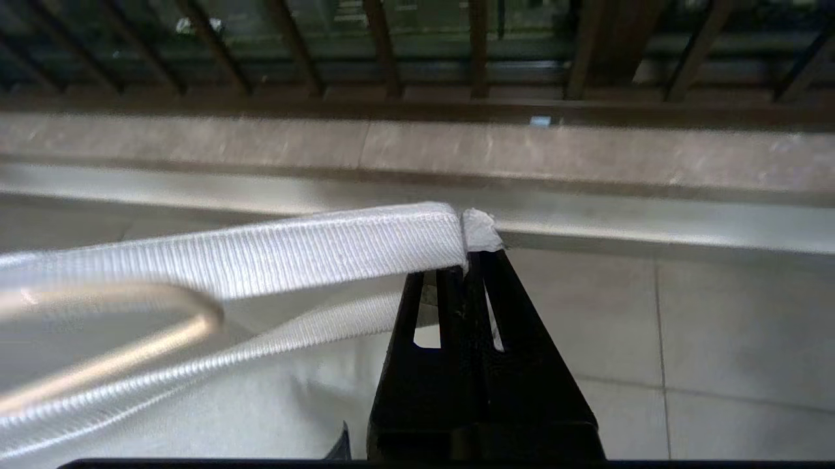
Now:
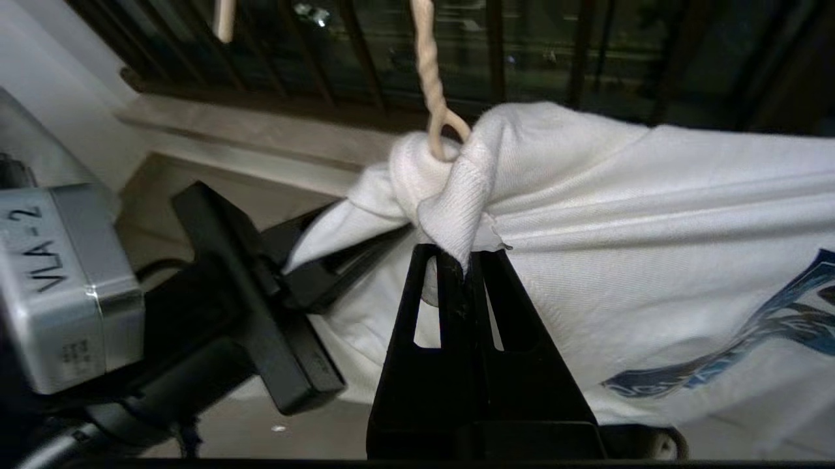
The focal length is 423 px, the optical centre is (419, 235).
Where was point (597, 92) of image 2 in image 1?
[410, 28]
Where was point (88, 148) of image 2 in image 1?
out of view
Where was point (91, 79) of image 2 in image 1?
out of view
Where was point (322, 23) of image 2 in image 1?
out of view
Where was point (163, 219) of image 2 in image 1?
out of view
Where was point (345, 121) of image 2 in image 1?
[135, 110]
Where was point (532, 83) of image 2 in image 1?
[334, 27]
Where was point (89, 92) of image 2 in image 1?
out of view
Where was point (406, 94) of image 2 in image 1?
[196, 64]
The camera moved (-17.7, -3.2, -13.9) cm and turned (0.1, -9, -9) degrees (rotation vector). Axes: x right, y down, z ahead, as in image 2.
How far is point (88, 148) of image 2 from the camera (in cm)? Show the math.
In image 1: out of view, so can't triangulate
Depth ≈ 122.3 cm
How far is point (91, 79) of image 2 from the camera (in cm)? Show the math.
In image 1: out of view, so can't triangulate
Depth ≈ 115.4 cm
